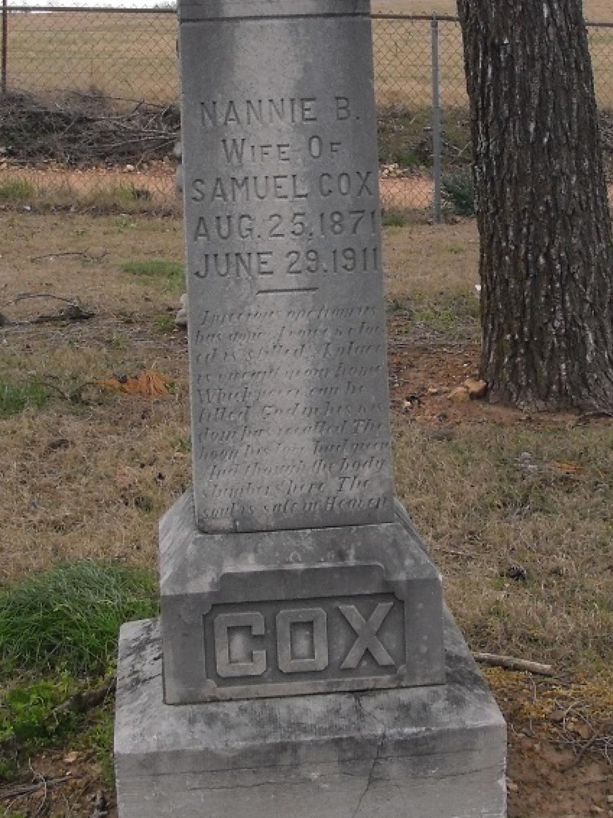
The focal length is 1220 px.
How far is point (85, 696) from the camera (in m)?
3.459
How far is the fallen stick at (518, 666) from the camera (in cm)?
360.6
